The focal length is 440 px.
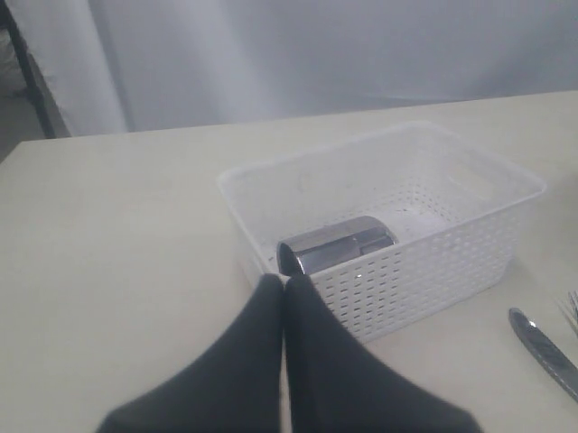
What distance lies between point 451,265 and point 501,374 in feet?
0.253

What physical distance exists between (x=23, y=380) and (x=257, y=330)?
0.314m

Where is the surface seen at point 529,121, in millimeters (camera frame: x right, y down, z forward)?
(337, -105, 623)

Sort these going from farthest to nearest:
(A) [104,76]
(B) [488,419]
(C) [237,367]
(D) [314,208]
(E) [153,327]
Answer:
(A) [104,76] > (D) [314,208] > (E) [153,327] > (B) [488,419] > (C) [237,367]

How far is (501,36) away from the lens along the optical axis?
30.59 inches

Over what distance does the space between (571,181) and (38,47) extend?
72.7 centimetres

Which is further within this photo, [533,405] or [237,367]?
[533,405]

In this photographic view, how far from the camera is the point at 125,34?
66.7cm

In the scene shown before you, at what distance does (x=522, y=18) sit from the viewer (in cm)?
76.3

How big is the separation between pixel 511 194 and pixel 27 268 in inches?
16.87

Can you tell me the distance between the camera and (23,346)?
13.48 inches

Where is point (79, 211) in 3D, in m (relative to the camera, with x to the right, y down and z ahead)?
(-0.230, 0.017, 0.495)

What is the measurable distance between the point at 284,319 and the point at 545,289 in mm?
347

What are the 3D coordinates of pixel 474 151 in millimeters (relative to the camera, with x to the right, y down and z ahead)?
(159, -38, 379)

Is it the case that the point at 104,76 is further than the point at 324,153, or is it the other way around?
the point at 104,76

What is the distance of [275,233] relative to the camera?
42.3 centimetres

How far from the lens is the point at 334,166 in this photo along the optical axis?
1.350 feet

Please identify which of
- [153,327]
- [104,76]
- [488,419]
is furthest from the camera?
[104,76]

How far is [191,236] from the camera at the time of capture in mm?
445

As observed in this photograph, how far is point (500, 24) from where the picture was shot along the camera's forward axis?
76.6 cm

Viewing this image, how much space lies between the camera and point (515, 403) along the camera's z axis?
0.283 meters

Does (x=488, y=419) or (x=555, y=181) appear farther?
(x=555, y=181)

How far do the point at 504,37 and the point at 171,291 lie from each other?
0.715 meters
